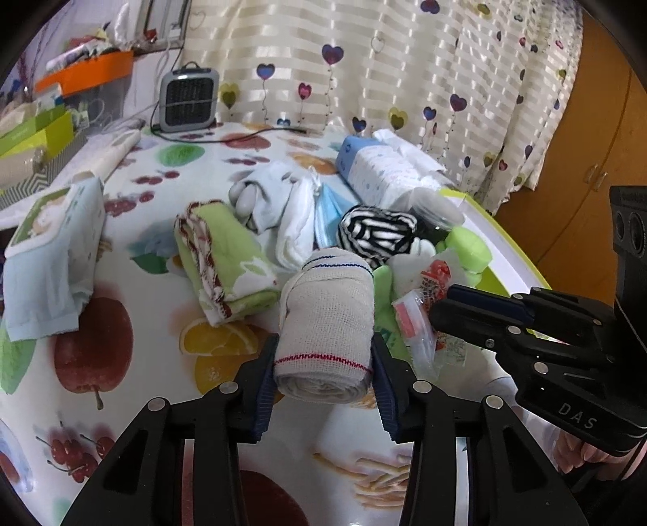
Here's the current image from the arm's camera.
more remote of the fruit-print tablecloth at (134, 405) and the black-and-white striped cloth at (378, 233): black-and-white striped cloth
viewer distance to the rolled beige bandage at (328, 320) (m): 0.097
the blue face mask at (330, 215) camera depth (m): 0.238
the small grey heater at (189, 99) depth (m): 0.333
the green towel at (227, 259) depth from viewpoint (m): 0.159
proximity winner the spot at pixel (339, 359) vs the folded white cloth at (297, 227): spot at pixel (339, 359)
